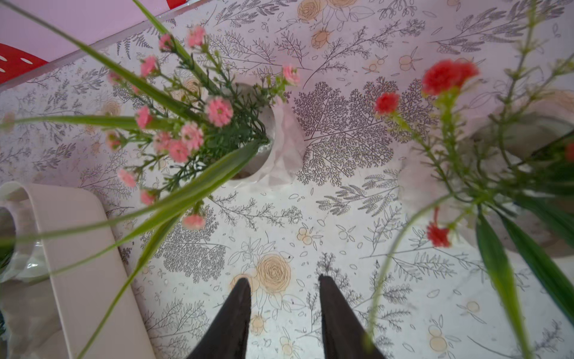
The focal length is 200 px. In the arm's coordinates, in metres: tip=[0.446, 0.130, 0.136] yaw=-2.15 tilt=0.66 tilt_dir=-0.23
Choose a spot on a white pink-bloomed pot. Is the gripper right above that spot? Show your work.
White pink-bloomed pot: pixel (280, 148)
Going straight down, the gripper lands at: (314, 246)
Gap right in the picture ~ -0.015 m
Gap up in the picture ~ 0.078 m
Picture right, in the arm's axes = (cos(yaw), sin(yaw)) = (cos(-2.15), sin(-2.15)) = (-0.547, -0.837)
Picture up, in the arm's axes = (-sin(yaw), cos(yaw)) = (0.837, -0.547)
Move = gap right * picture right + gap up * picture up = -0.015 * (-0.547, -0.837) + 0.078 * (0.837, -0.547) = (0.073, -0.030) m
Goal = tip + move = (0.446, 0.130) + (0.073, -0.030) = (0.519, 0.100) m
Length of the move = sqrt(0.073**2 + (-0.030)**2) = 0.079 m
Lined up (within 0.02 m)? 0.079 >= 0.02, so no
